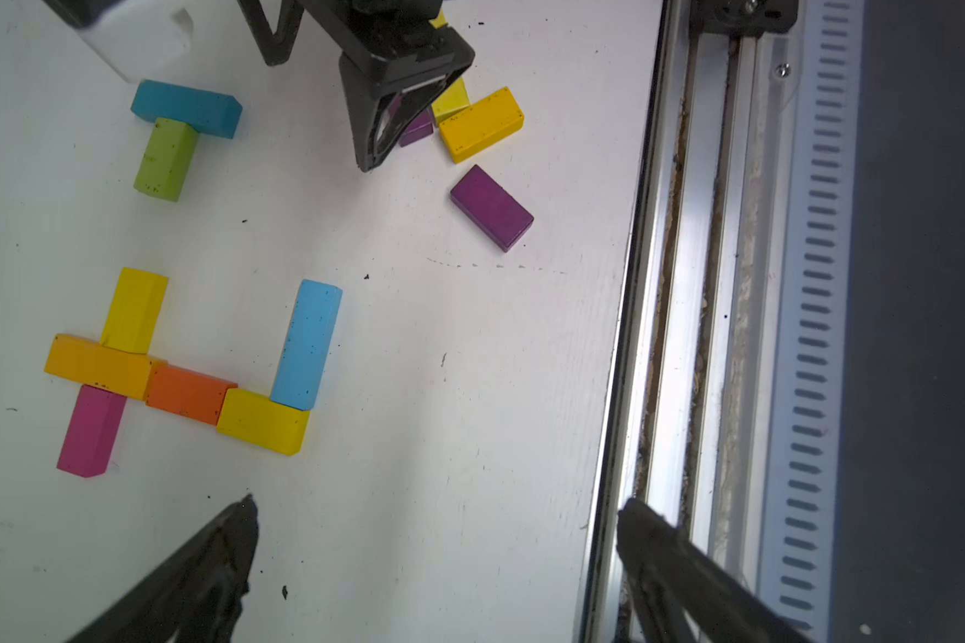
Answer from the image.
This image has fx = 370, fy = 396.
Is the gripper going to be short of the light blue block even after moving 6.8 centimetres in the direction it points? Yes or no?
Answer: Yes.
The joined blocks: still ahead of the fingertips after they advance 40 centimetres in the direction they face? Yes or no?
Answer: No.
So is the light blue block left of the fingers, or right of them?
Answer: left
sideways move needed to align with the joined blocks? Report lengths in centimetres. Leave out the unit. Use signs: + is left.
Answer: +18.4
